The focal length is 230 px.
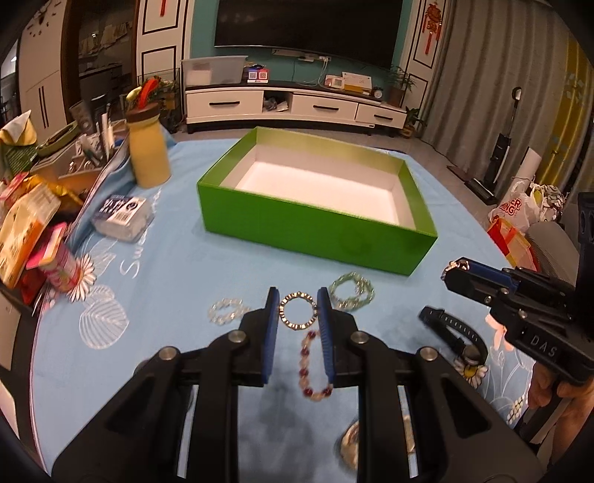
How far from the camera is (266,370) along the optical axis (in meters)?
0.069

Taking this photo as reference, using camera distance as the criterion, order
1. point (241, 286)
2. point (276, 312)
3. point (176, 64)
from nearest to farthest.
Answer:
point (276, 312) < point (241, 286) < point (176, 64)

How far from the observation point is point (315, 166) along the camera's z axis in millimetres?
401

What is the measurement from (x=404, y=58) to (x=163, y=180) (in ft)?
8.526

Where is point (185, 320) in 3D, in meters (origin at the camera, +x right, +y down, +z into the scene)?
(-0.108, 0.082, 0.191)

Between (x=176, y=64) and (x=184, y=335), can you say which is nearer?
(x=184, y=335)

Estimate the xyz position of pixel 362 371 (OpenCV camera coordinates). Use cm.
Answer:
(2.2, 4.6, 6.4)

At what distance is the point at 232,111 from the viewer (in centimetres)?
152.5

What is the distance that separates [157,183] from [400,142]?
7.763 feet

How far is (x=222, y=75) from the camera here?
131.7cm

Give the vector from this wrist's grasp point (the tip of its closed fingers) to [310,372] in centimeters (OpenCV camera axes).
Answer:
(1.2, 8.5, 4.4)

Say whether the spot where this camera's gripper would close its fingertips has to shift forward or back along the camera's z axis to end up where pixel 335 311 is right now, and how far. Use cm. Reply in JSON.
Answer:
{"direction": "back", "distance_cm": 3.4}

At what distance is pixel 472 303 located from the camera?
24.3 centimetres

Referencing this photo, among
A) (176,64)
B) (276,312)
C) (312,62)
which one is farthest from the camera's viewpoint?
(312,62)

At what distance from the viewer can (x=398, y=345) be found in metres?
0.199

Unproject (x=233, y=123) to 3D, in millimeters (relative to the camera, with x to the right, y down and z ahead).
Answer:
(-510, -906, 1635)

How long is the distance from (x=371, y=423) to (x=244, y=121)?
1933mm

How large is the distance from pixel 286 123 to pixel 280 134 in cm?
159.2

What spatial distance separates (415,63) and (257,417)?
2.883 metres

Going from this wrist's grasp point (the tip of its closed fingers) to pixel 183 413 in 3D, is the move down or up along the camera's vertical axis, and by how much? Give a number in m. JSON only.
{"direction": "down", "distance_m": 0.027}

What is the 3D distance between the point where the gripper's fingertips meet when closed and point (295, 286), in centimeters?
11.0

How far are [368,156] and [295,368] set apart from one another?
1.127ft

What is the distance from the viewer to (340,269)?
0.264 metres

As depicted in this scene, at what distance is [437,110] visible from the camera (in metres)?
1.993

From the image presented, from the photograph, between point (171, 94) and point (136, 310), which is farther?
point (171, 94)

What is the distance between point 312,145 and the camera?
0.374 meters
